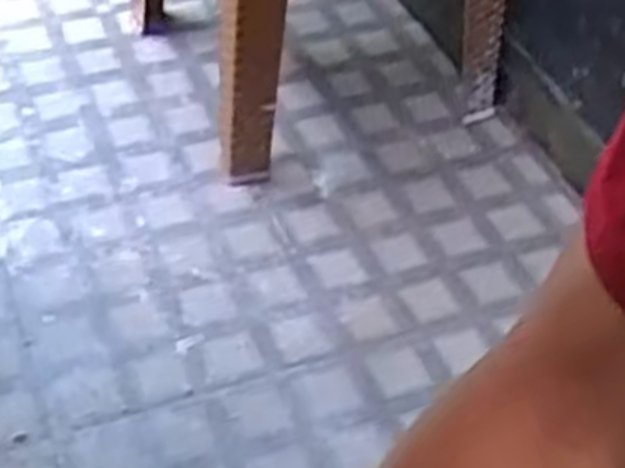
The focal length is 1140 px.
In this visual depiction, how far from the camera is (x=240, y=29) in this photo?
1.509m

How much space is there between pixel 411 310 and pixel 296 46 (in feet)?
1.799

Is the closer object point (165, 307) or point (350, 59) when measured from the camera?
point (165, 307)

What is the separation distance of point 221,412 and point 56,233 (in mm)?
374

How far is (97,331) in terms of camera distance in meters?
1.512

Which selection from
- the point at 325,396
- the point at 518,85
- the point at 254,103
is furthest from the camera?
the point at 518,85

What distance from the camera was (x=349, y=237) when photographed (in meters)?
1.673

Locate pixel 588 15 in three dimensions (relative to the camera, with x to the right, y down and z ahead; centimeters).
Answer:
(39.9, -31.5, 163.9)

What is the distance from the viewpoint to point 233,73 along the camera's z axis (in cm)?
155.7

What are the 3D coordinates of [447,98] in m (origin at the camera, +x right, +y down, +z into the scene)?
(0.227, -0.227, 1.911)

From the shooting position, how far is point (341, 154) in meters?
1.783

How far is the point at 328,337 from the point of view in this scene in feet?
5.048

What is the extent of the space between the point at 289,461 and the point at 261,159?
0.496 m

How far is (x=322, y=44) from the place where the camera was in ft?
6.353

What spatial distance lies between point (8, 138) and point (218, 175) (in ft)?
1.046

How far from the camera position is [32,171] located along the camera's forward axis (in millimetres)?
1676

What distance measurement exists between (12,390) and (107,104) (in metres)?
0.530

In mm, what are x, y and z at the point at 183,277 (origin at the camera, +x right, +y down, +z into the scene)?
(-179, 59, 1599)

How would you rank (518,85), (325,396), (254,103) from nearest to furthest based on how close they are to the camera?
1. (325,396)
2. (254,103)
3. (518,85)

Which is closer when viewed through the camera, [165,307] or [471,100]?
[165,307]

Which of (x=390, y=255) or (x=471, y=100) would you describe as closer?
(x=390, y=255)

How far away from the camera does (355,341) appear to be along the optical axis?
5.045 feet

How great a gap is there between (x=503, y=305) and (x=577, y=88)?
0.363m
